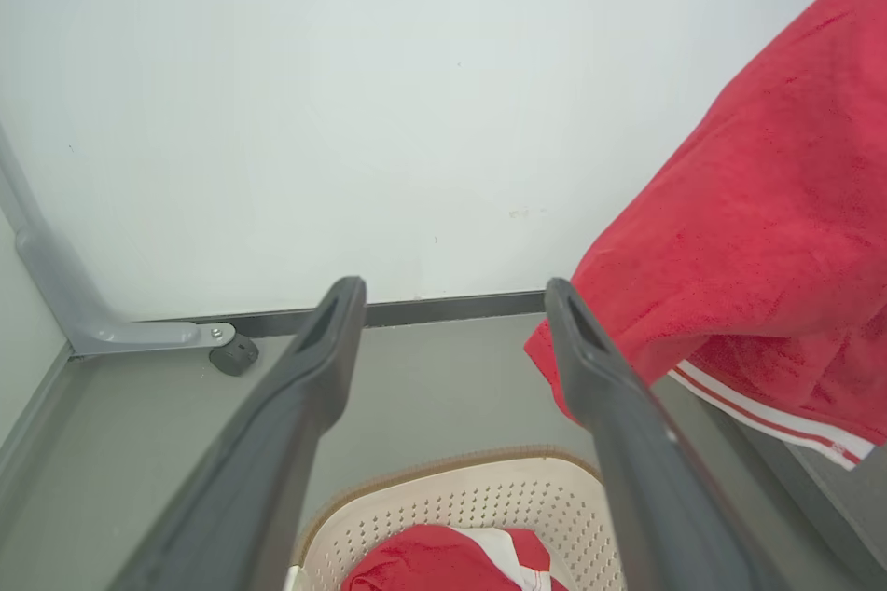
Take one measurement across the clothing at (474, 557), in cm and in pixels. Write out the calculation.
Real size ≈ 19.2 cm
Edge pixels: (365, 557), (549, 557)
Size in the image = 549 − 365 = 184 px
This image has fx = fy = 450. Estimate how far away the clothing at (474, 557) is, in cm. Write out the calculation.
Depth = focal length × real size ÷ size in the image = 450 × 19.2 ÷ 184 = 47.0 cm
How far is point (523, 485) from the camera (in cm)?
45.1
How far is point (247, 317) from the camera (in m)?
0.67
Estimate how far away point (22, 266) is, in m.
0.49
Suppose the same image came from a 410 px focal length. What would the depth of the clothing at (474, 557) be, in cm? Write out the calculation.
Depth = focal length × real size ÷ size in the image = 410 × 19.2 ÷ 184 = 42.8 cm
